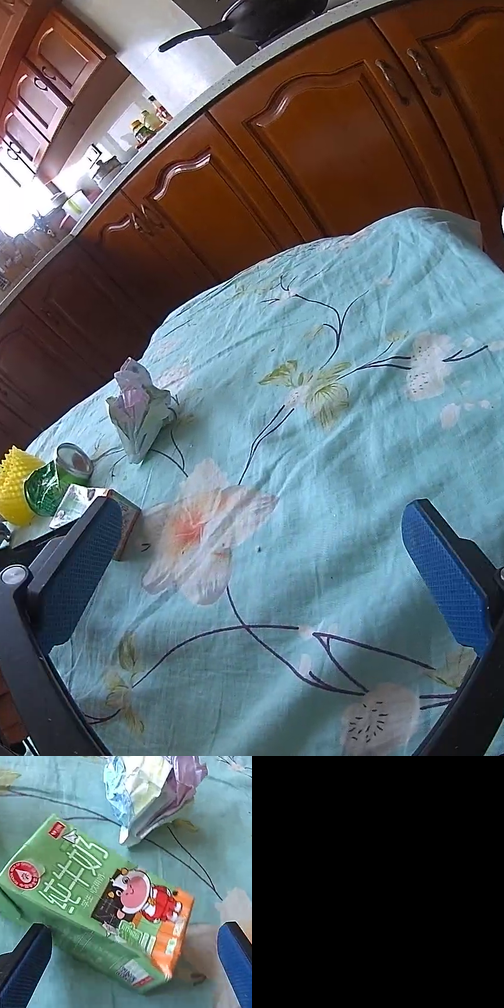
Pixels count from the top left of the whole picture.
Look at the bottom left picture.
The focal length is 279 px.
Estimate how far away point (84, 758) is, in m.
0.215
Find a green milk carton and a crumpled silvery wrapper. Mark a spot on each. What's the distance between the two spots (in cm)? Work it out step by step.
Green milk carton: at (96, 900), depth ≈ 11.5 cm
Crumpled silvery wrapper: at (155, 778), depth ≈ 15.7 cm
Offset in the image plane ≈ 6.9 cm
Depth offset = 15.7 − 11.5 = 4.2 cm
Straight-line distance = √(offset in the image plane² + depth offset²) = √(6.9² + 4.2²) = 8.1 cm
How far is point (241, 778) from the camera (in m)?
0.294
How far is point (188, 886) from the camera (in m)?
0.180
